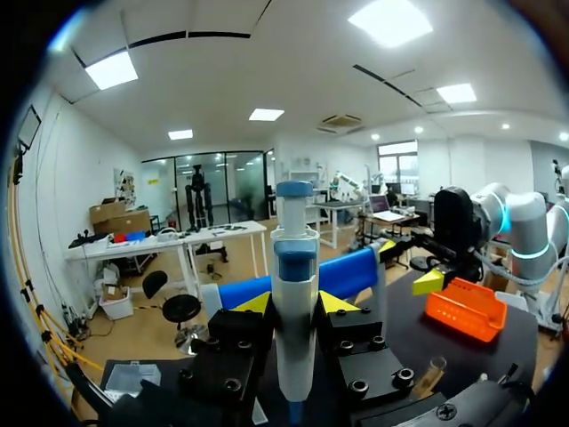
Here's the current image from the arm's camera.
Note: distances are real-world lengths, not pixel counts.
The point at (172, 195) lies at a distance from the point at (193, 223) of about 289.8 centimeters.
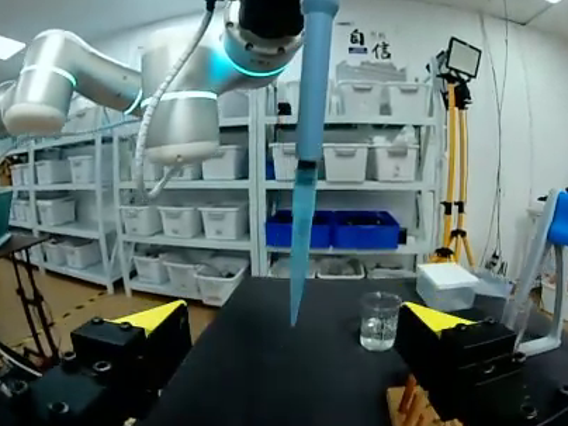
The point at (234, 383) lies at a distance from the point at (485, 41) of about 309.8 centimeters.
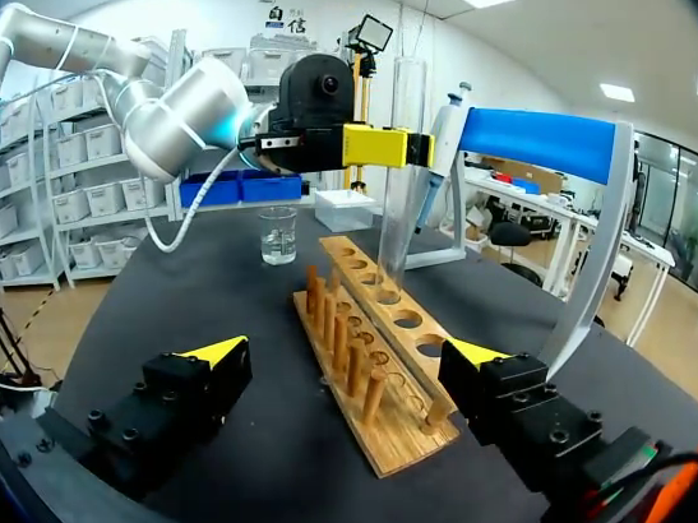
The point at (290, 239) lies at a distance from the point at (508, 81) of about 416.6 centimeters.
